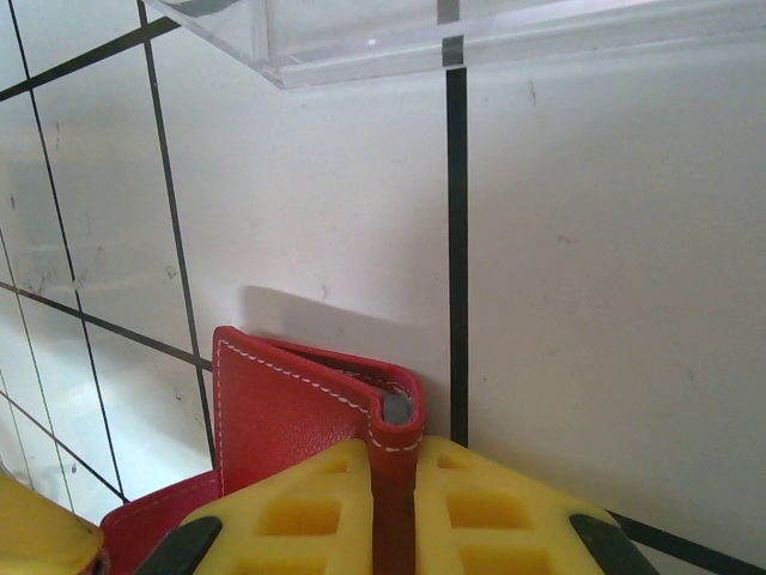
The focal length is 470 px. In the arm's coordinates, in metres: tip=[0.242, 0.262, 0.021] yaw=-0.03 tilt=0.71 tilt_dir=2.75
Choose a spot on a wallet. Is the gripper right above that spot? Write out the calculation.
Wallet: at (287, 413)
Spot straight below the gripper: (427, 441)
Gap right in the image ≈ -0.028 m
Gap up in the image ≈ 0.003 m
Image right, in the arm's axes = (cos(yaw), sin(yaw)) = (cos(-0.03), sin(-0.03)) = (1.000, -0.030)
Image up, in the arm's axes = (-sin(yaw), cos(yaw)) = (0.030, 1.000)
Move = gap right × image right + gap up × image up = -0.028 × (1.000, -0.030) + 0.003 × (0.030, 1.000) = (-0.028, 0.004) m
New position = tip + move = (0.242, 0.262) + (-0.028, 0.004) = (0.214, 0.266) m
Length of the move = √((-0.028)² + 0.004²) = 0.028 m
Lined up (within 0.02 m)? 0.028 ≥ 0.02, so no
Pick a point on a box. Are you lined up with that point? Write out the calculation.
Box: at (479, 30)
Spot straight below the gripper: (427, 441)
Gap right in the image ≈ 0.013 m
Gap up in the image ≈ 0.077 m
Image right, in the arm's axes = (cos(yaw), sin(yaw)) = (cos(-0.03), sin(-0.03)) = (1.000, -0.030)
Image up, in the arm's axes = (-sin(yaw), cos(yaw)) = (0.030, 1.000)
Move = gap right × image right + gap up × image up = 0.013 × (1.000, -0.030) + 0.077 × (0.030, 1.000) = (0.015, 0.077) m
New position = tip + move = (0.242, 0.262) + (0.015, 0.077) = (0.257, 0.339) m
Length of the move = √(0.015² + 0.077²) = 0.078 m
Lined up (within 0.02 m)? 0.078 ≥ 0.02, so no
